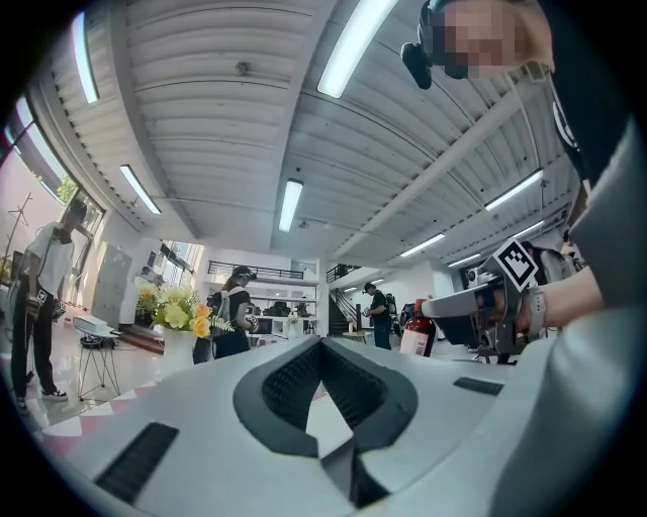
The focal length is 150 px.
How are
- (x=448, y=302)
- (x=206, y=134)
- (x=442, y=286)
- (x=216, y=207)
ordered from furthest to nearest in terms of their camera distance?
(x=442, y=286) > (x=216, y=207) > (x=206, y=134) > (x=448, y=302)

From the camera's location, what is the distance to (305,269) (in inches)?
190.13

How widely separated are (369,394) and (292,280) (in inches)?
140.11

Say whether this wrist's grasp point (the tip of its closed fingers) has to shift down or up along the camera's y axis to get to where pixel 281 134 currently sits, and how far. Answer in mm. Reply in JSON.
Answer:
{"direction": "up", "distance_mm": 1306}

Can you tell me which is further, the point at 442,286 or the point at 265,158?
the point at 442,286

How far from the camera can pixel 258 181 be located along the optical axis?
6.805 ft

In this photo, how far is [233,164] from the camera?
5.716 ft

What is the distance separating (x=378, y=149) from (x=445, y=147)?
3.050ft

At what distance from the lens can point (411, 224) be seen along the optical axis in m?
3.143

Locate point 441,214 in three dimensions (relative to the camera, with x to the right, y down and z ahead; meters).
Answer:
(2.495, -0.928, 2.734)

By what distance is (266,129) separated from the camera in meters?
1.366

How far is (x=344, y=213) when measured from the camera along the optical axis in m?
2.908

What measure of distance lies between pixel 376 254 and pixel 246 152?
14.126ft

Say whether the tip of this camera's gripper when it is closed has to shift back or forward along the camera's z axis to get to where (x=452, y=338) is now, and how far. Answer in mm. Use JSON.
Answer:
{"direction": "forward", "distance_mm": 67}

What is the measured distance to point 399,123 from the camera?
127.4cm

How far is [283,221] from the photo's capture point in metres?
2.483

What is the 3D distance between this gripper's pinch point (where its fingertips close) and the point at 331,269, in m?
5.708

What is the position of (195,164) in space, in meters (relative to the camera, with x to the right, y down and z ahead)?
(-1.868, -1.367, 1.614)

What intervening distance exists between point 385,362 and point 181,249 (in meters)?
6.296

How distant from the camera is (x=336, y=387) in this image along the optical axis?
0.262ft

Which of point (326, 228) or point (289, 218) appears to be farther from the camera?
point (326, 228)

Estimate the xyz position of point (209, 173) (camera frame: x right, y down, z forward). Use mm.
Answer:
(-1727, -1282, 1811)

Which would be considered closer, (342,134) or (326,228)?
(342,134)

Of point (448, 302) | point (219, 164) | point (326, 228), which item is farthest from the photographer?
point (326, 228)

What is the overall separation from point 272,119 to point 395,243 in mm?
3922

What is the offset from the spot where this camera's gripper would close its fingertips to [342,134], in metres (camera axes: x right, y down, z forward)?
(0.198, -1.478, 1.367)

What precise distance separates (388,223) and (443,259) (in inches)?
144.60
